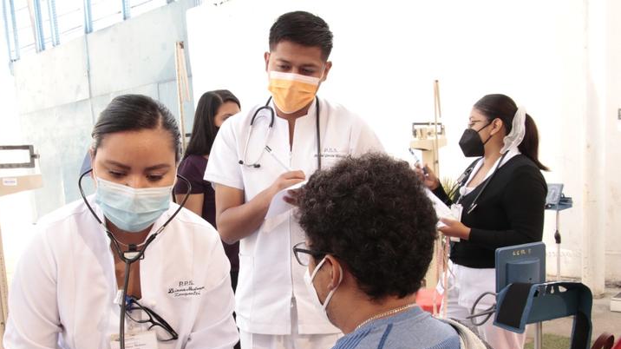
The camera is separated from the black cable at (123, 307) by 1.56 m.
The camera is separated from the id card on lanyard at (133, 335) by 1.61 m.
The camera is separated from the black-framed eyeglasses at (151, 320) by 1.63 m.
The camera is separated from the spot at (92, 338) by 1.63 m.
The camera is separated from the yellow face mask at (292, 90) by 2.10 m.
